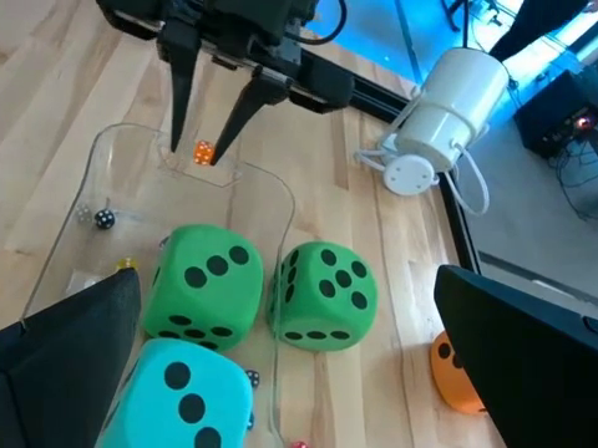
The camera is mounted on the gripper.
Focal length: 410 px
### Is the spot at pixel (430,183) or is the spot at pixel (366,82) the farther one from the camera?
The spot at pixel (366,82)

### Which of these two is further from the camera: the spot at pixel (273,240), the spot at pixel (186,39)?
The spot at pixel (273,240)

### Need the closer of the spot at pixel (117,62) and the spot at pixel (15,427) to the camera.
The spot at pixel (15,427)

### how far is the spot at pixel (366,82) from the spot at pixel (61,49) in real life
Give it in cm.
49 centimetres

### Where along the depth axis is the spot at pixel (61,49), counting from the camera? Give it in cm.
46 centimetres

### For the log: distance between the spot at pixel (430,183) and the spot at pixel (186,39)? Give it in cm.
43 centimetres

